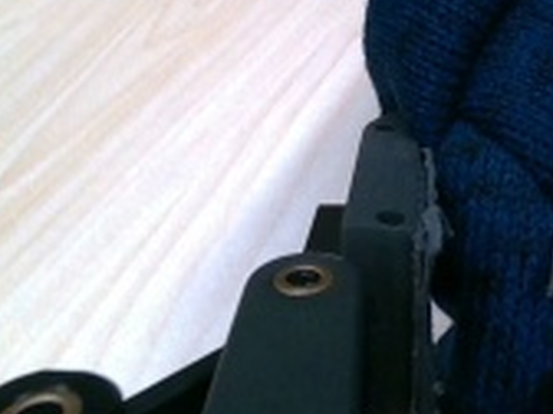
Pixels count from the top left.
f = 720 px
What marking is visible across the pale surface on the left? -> Diagonal wood grain streaks
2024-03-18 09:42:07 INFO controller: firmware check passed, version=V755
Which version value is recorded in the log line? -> The recorded version is V755.
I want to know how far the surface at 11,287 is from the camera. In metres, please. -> 0.250
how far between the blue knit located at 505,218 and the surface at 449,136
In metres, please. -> 0.013
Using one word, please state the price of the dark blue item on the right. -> Unknown
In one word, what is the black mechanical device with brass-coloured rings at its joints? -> Gripper
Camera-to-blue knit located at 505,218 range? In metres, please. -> 0.079
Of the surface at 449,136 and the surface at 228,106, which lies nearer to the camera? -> surface at 449,136
